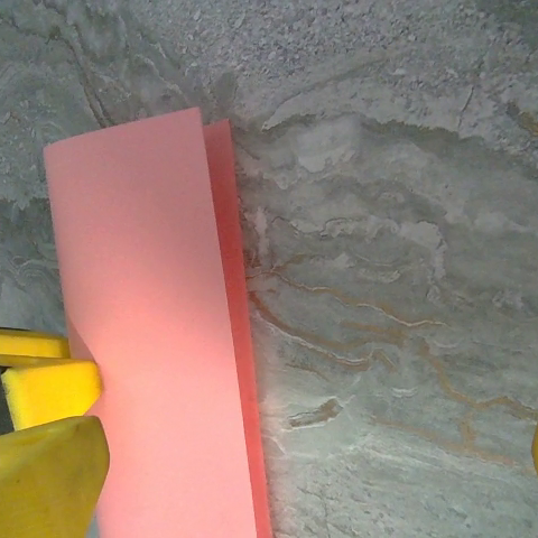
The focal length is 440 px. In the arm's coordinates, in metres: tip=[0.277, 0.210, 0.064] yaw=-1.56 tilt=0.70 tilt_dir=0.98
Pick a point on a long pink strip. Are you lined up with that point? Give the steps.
Long pink strip: at (129, 185)
Where the gripper would land if lowered vertically: (412, 375)
Offset right in the picture ≈ -0.103 m
Offset up in the picture ≈ 0.064 m
Picture right, in the arm's axes = (cos(yaw), sin(yaw)) = (cos(-1.56), sin(-1.56)) = (0.011, -1.000)
Picture up, in the arm's axes = (-sin(yaw), cos(yaw)) = (1.000, 0.011)
Move = offset right × picture right + offset up × picture up = -0.103 × (0.011, -1.000) + 0.064 × (1.000, 0.011) = (0.063, 0.104) m
Goal = tip + move = (0.277, 0.210) + (0.063, 0.104) = (0.340, 0.314) m
Distance to move = √(0.063² + 0.104²) = 0.122 m
Lined up (within 0.02 m)? 0.122 ≥ 0.02, so no
